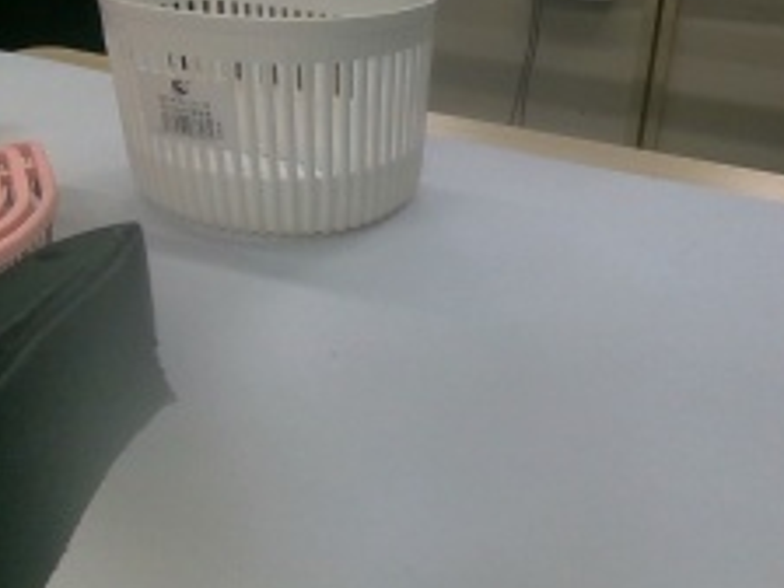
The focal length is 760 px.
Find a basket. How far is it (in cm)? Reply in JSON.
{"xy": [271, 64], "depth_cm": 30.4}
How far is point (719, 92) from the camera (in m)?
1.483
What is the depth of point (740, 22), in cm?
142.1
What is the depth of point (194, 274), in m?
0.311
